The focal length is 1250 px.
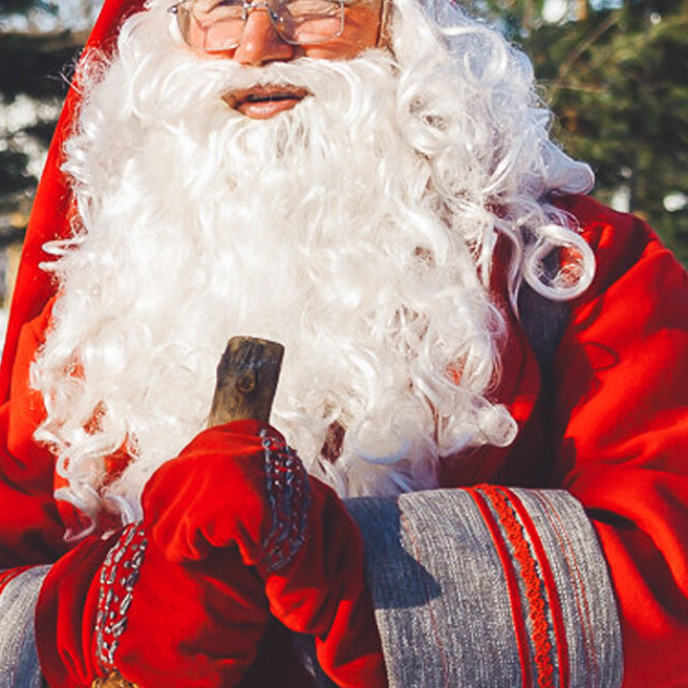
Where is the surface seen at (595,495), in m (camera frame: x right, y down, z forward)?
(0.30, 0.18, 1.52)

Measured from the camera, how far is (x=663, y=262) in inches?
68.5

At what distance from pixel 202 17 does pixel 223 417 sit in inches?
31.4

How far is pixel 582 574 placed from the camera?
1.41m

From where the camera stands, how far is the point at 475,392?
1696 mm

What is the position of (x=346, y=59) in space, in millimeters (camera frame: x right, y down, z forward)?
(4, -439, 1933)

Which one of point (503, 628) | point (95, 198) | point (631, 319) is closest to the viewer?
point (503, 628)

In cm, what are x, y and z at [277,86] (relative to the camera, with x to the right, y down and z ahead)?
(-10, -39, 190)

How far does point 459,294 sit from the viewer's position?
1752mm

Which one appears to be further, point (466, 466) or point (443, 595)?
point (466, 466)

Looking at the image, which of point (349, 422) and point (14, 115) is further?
point (14, 115)

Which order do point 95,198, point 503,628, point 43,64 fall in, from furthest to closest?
point 43,64, point 95,198, point 503,628

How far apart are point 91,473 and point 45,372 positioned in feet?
0.63

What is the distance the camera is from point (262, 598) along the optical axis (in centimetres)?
137

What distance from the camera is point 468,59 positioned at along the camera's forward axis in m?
1.97

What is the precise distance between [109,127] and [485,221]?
2.29ft

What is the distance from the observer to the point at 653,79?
30.3 ft

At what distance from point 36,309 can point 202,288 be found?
1.23 feet

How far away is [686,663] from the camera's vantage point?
1450 millimetres

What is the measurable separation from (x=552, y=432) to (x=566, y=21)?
25.5ft

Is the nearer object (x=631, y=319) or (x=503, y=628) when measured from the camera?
(x=503, y=628)

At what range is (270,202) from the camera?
1916 mm

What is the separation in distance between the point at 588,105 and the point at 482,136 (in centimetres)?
741
